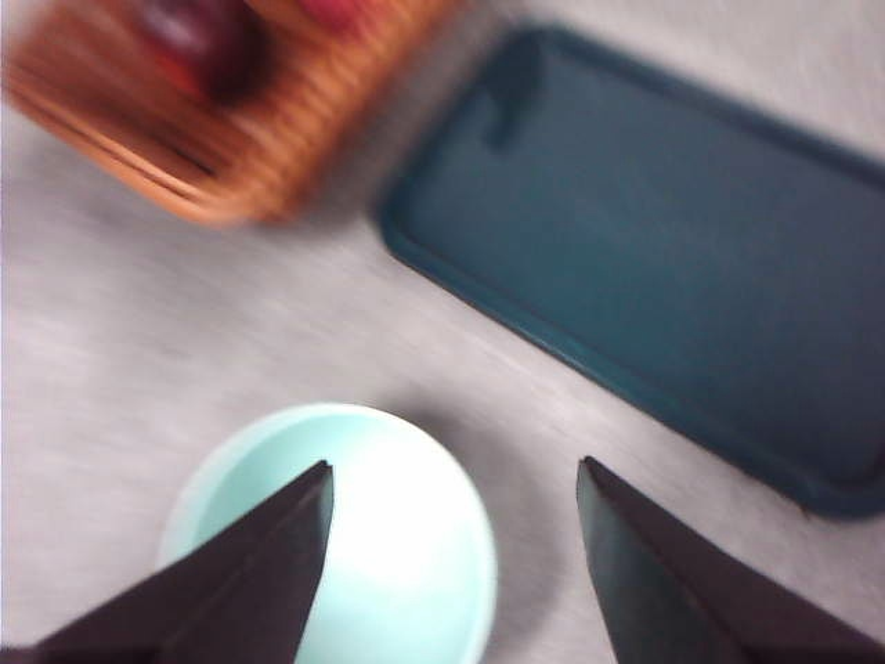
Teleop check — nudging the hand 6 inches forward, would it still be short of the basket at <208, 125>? Yep
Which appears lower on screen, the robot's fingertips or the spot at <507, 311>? The robot's fingertips
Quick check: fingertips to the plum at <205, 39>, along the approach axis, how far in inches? 9.7 inches
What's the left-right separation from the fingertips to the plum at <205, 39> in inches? Left by 5.0 inches
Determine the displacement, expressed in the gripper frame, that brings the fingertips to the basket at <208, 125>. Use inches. Left by 5.6 inches, up by 2.0 inches, forward by 10.9 inches
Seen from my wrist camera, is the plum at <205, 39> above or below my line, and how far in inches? Up by 3.7 inches
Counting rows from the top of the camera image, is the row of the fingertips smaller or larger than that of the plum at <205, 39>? Larger
